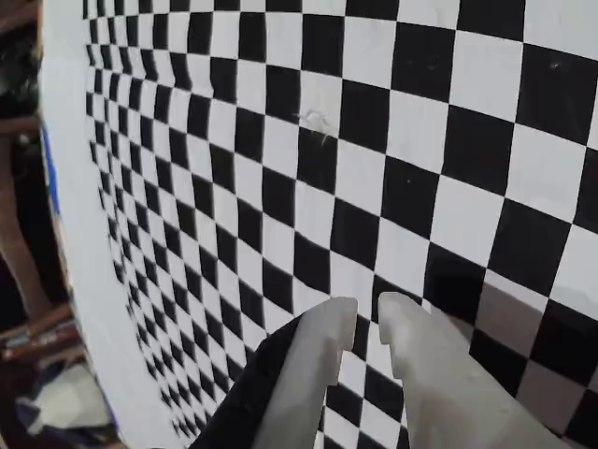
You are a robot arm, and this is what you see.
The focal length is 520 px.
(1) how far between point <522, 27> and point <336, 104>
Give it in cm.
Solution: about 7.0 centimeters
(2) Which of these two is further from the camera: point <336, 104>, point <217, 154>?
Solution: point <217, 154>
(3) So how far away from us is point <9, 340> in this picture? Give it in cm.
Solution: about 105.3 centimeters
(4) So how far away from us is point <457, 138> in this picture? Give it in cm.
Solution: about 13.2 centimeters
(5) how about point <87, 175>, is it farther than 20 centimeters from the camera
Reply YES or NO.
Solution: YES
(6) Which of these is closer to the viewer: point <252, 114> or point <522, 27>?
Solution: point <522, 27>
